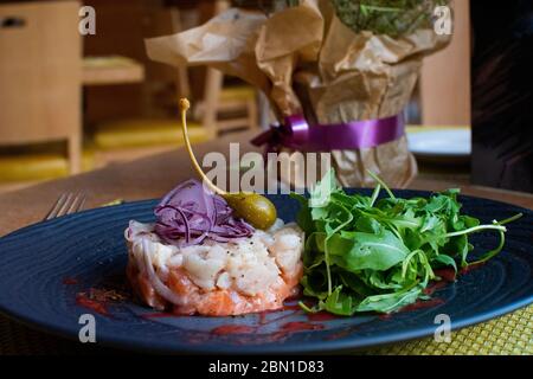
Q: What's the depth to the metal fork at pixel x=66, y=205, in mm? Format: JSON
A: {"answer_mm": 1018}
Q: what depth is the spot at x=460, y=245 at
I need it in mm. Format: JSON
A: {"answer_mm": 820}
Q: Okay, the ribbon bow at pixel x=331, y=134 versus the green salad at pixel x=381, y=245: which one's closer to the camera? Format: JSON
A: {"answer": "green salad"}
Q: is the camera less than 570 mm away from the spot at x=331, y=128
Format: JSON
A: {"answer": false}
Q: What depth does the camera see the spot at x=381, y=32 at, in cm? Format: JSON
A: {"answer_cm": 102.9}
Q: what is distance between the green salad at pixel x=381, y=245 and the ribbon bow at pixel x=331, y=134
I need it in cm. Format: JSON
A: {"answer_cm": 28.9}
